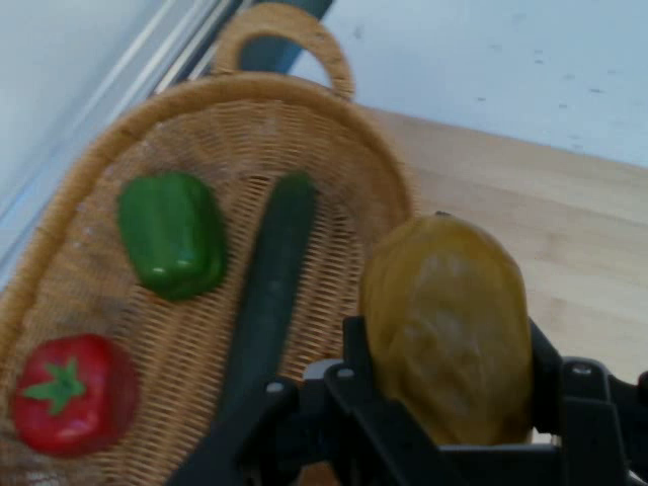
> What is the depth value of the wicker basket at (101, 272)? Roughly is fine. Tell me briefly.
The wicker basket at (101, 272) sits about 44 cm away.
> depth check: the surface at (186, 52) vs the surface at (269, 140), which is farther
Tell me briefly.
The surface at (186, 52) sits farther back.
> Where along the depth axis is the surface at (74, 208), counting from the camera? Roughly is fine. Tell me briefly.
About 44 cm from the camera.
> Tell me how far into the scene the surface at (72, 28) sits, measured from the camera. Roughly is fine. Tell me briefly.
Close to 53 cm.
